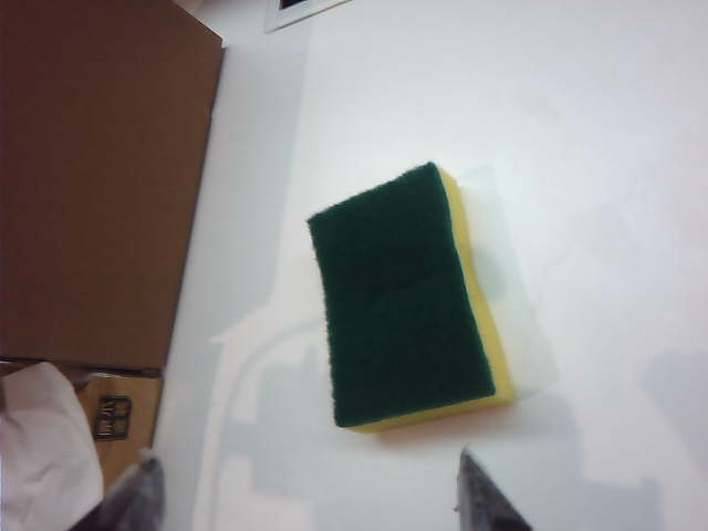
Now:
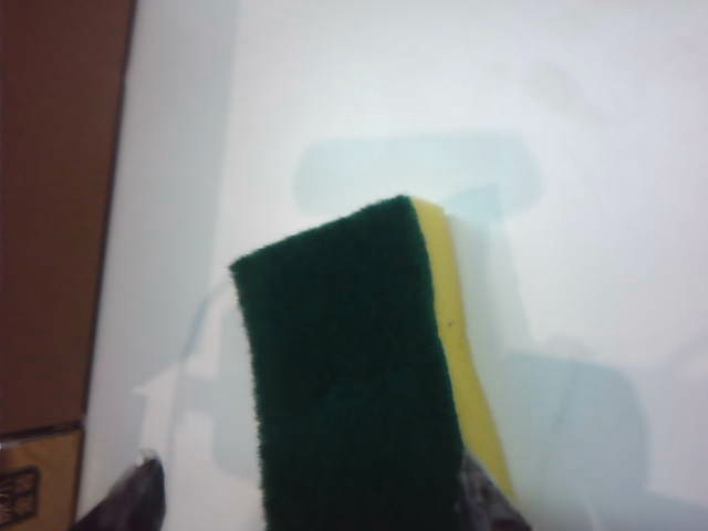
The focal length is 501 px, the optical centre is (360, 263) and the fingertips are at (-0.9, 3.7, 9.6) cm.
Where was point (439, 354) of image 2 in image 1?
[456, 263]
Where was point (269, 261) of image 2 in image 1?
[337, 213]
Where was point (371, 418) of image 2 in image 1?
[409, 309]
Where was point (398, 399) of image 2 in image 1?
[428, 294]
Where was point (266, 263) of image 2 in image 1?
[334, 215]
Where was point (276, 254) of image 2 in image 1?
[341, 209]
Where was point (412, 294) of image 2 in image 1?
[437, 224]
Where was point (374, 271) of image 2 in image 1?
[411, 212]
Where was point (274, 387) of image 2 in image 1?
[339, 297]
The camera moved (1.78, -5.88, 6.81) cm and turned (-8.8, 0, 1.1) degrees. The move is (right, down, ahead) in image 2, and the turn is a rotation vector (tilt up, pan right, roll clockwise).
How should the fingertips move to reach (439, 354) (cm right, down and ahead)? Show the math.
Match in image 1: (456, 263)
Lens distortion: small
With the camera's turn undone = (456, 263) rotated by (8.8, 0, -1.1) degrees = (456, 184)
Shift in y = 184 − 354 = -170 px
Pixels from centre = 184 − 263 = -79 px
Depth = (focal length × move down − pixels from centre × move ahead) ÷ shift = (501 × (-5.88) − (-79) × 6.81) ÷ (-170) = (-2945.88 − (-537.99)) ÷ (-170) = -2407.89 ÷ (-170) = 14.2 cm
Right of the camera = (x − centre x) × depth ÷ focal length = (439 − 360) × 14.2 ÷ 501 = 2.2 cm
Down from the camera = (y − centre y) × depth ÷ focal length = (354 − 263) × 14.2 ÷ 501 = 2.6 cm
From the fingertips = (right, down, depth) − fingertips = (2.2, 2.6, 14.2) − (-0.9, 3.7, 9.6) = (3.1, -1.1, 4.6) cm
Would closing now pinch that exact spot? no
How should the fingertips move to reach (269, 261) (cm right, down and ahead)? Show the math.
Match in image 1: (337, 213)
Lens distortion: small
With the camera's turn undone = (337, 213) rotated by (8.8, 0, -1.1) degrees = (335, 134)
Shift in y = 134 − 261 = -127 px
Pixels from centre = 134 − 263 = -129 px
Depth = (focal length × move down − pixels from centre × move ahead) ÷ shift = (501 × (-5.88) − (-129) × 6.81) ÷ (-127) = (-2945.88 − (-878.49)) ÷ (-127) = -2067.39 ÷ (-127) = 16.3 cm
Right of the camera = (x − centre x) × depth ÷ focal length = (269 − 360) × 16.3 ÷ 501 = -3.0 cm
Down from the camera = (y − centre y) × depth ÷ focal length = (261 − 263) × 16.3 ÷ 501 = -0.1 cm
From the fingertips = (right, down, depth) − fingertips = (-3.0, -0.1, 16.3) − (-0.9, 3.7, 9.6) = (-2.1, -3.8, 6.7) cm
Would closing now pinch that exact spot? no
